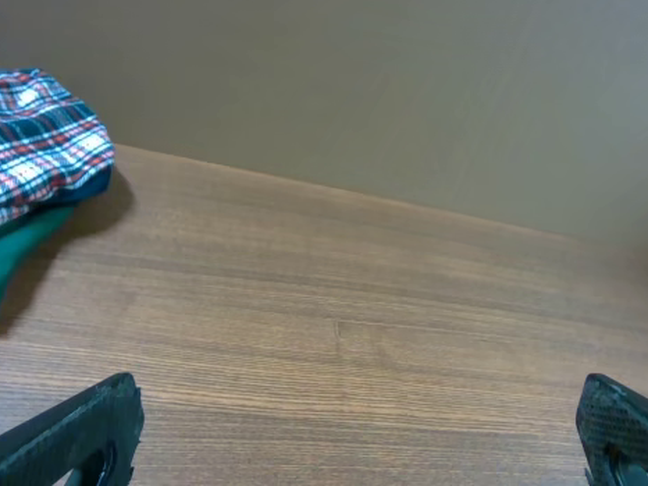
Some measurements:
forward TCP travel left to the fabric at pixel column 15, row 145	28.0 cm.
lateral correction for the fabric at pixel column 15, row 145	Left.
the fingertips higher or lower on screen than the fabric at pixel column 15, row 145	Lower.
